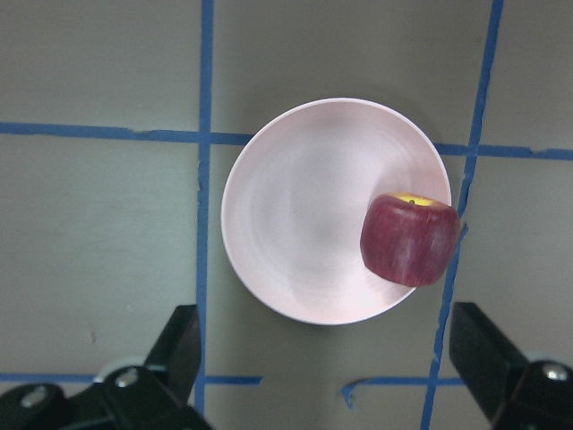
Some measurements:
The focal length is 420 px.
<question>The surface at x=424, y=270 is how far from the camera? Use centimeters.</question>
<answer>32.2</answer>
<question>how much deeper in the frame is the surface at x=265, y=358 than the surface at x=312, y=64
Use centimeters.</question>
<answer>7.1</answer>
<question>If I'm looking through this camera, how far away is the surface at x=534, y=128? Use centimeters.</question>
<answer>37.4</answer>
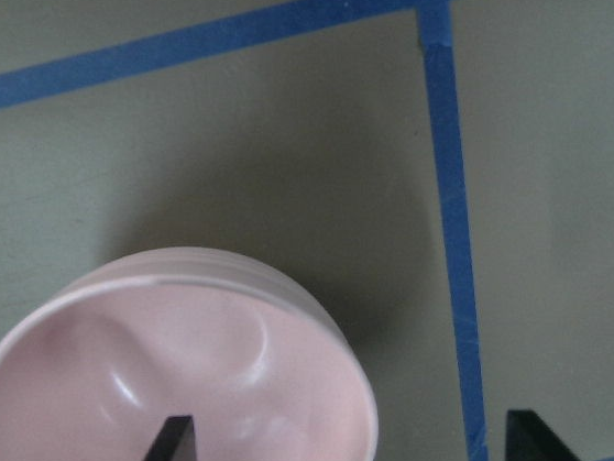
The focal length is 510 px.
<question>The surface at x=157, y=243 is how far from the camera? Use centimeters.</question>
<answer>18.6</answer>
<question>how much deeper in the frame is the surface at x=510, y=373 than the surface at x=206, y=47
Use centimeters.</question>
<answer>6.0</answer>
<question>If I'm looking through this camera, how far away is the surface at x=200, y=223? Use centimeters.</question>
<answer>18.4</answer>
